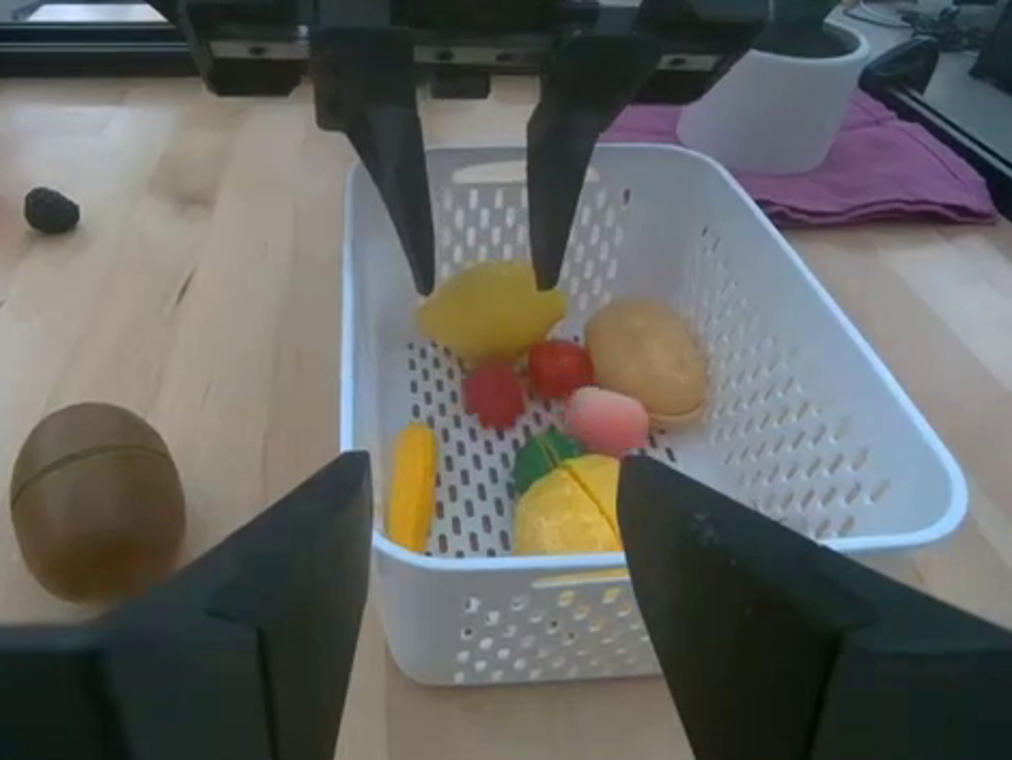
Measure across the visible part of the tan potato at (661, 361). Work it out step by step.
True span ≈ 4.4 cm
Edge pixels: (593, 361), (705, 361)
Span in the image = 705 - 593 = 112 px
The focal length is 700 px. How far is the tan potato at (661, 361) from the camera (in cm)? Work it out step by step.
Depth = focal length * true span / span in the image = 700 * 4.4 / 112 = 27.5 cm
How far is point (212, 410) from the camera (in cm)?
29.7
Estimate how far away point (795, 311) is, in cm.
23.1
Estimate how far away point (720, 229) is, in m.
0.274
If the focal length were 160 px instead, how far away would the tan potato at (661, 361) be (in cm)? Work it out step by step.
Depth = focal length * true span / span in the image = 160 * 4.4 / 112 = 6.3 cm
